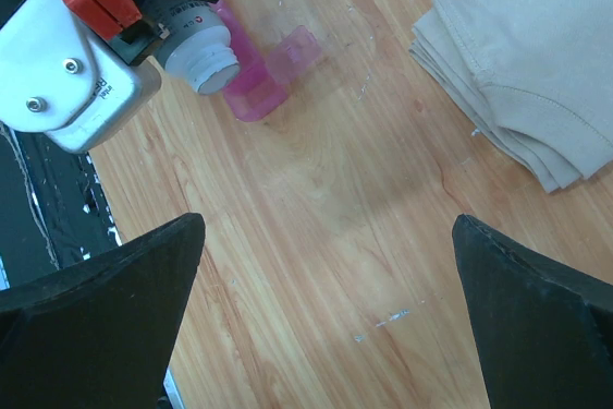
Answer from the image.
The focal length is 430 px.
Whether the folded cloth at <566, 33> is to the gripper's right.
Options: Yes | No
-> Yes
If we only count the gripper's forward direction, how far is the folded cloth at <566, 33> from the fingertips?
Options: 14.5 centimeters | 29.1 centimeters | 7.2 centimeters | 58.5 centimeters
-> 14.5 centimeters
